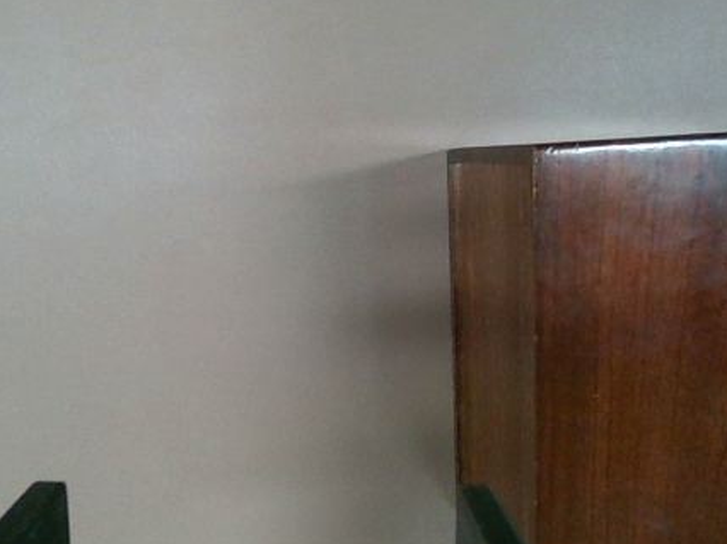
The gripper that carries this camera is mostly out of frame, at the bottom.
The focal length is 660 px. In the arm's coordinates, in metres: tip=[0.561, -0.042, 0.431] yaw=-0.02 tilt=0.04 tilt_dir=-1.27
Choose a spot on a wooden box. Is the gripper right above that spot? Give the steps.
Wooden box: at (657, 365)
Spot straight below the gripper: (286, 278)
Offset right in the image ≈ 0.226 m
Offset up in the image ≈ -0.030 m
Image right, in the arm's axes = (cos(yaw), sin(yaw)) = (cos(-0.02), sin(-0.02)) = (1.000, -0.020)
Image up, in the arm's axes = (-sin(yaw), cos(yaw)) = (0.020, 1.000)
Move = offset right × image right + offset up × image up = 0.226 × (1.000, -0.020) + (-0.030) × (0.020, 1.000) = (0.225, -0.035) m
Goal = tip + move = (0.561, -0.042) + (0.225, -0.035) = (0.786, -0.077) m
Distance to move = √(0.225² + (-0.035)²) = 0.228 m
Lined up (within 0.02 m)? 0.228 ≥ 0.02, so no
